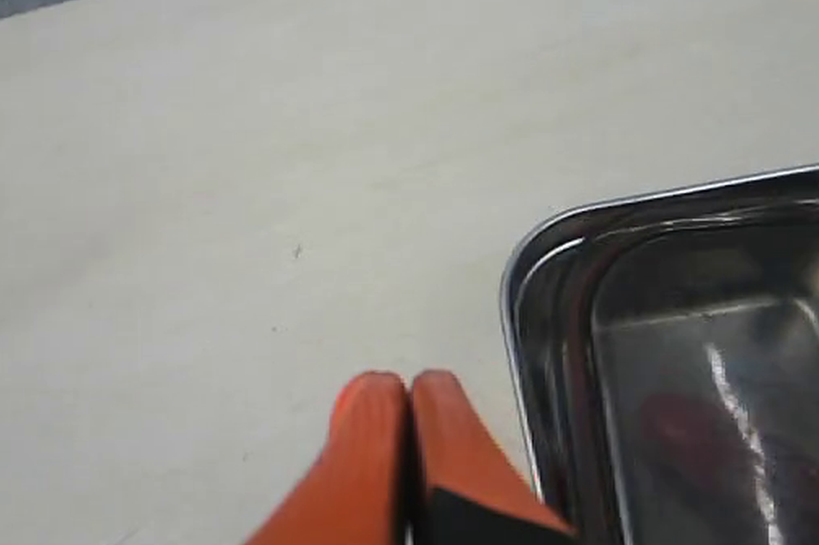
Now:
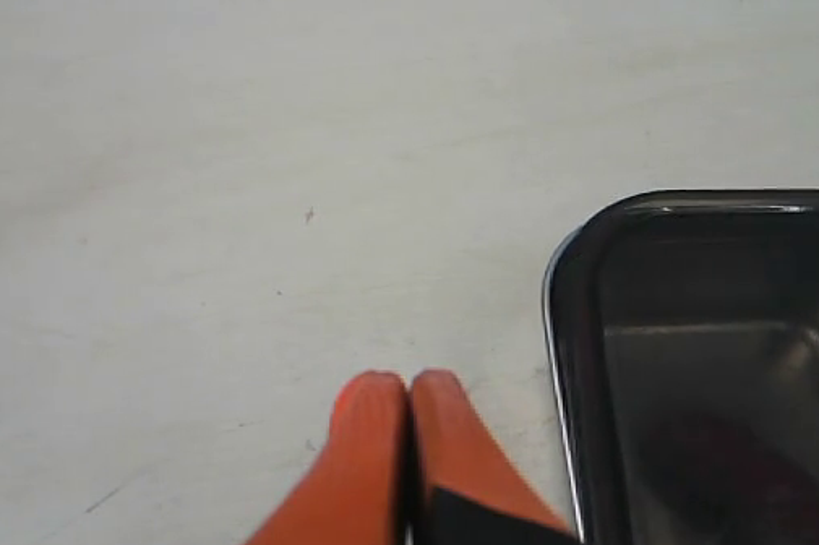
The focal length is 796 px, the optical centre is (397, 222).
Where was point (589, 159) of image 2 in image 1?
[566, 161]
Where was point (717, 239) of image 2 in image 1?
[675, 222]
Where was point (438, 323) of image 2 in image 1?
[427, 339]
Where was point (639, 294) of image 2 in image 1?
[616, 287]
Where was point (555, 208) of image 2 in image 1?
[535, 213]
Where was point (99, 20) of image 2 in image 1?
[97, 95]
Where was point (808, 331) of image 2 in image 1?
[801, 305]
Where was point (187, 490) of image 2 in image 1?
[197, 526]
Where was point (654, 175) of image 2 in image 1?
[632, 169]
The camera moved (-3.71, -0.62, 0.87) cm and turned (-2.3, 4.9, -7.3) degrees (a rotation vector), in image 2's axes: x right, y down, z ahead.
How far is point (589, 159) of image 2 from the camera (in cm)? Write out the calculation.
Match in image 1: (566, 161)
Lens distortion: small
Without the rotation = (566, 161) rotated by (2.3, -4.9, 7.3) degrees = (505, 147)
Parallax in x = 505 − 589 = -84 px
Pixels from centre = 505 − 397 = 108 px
Depth = (focal length × move right − pixels from centre × move ahead) / parallax = (796 × (-3.71) − 108 × 0.87) / (-84) = (-2953.16 − 93.96) / (-84) = -3047.12 / (-84) = 36.3 cm
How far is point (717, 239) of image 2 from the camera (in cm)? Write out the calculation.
Match in image 1: (675, 222)
Lens distortion: small
Without the rotation = (675, 222) rotated by (2.3, -4.9, 7.3) degrees = (601, 221)
Parallax in x = 601 − 717 = -116 px
Pixels from centre = 601 − 397 = 204 px
Depth = (focal length × move right − pixels from centre × move ahead) / parallax = (796 × (-3.71) − 204 × 0.87) / (-116) = (-2953.16 − 177.48) / (-116) = -3130.64 / (-116) = 27.0 cm
